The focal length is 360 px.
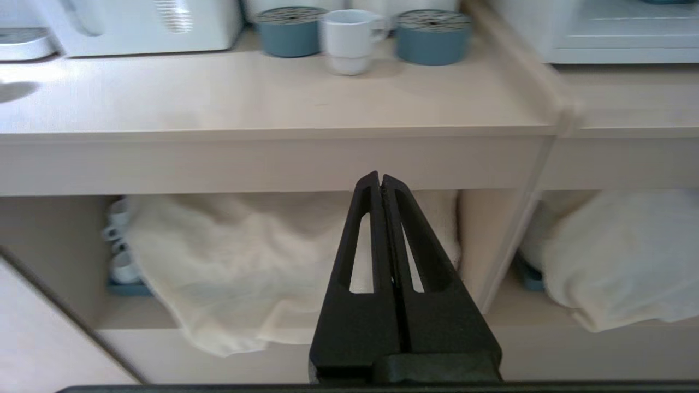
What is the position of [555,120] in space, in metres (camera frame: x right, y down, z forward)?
(0.239, -0.092, 0.413)

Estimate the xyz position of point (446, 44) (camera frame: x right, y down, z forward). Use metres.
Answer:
(0.145, -0.235, 0.535)

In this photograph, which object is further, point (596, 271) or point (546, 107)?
point (596, 271)

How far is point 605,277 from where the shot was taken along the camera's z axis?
29.30 inches

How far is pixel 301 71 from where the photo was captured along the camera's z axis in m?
0.545

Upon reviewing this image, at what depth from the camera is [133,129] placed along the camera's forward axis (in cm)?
42.6

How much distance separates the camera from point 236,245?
0.734 meters

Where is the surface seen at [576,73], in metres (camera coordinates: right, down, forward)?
(0.333, -0.186, 0.522)

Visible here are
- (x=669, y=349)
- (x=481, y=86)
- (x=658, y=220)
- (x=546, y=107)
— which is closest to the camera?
(x=546, y=107)

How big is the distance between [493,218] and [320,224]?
0.322 metres

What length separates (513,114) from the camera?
1.433 feet

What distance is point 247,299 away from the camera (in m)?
0.786

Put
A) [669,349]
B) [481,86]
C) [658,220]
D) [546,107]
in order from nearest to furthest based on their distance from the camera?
[546,107], [481,86], [658,220], [669,349]

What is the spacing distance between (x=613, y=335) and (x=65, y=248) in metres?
1.170

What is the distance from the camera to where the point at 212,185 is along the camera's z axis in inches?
19.11

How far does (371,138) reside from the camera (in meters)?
0.430

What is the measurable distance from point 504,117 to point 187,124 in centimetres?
38.6

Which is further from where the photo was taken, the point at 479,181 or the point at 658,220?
the point at 658,220

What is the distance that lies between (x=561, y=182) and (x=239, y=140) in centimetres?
42.9

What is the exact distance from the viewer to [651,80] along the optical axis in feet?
1.664

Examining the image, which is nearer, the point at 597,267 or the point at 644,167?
the point at 644,167

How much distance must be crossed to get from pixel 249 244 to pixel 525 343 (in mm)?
655

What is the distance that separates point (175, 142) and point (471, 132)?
0.356 m
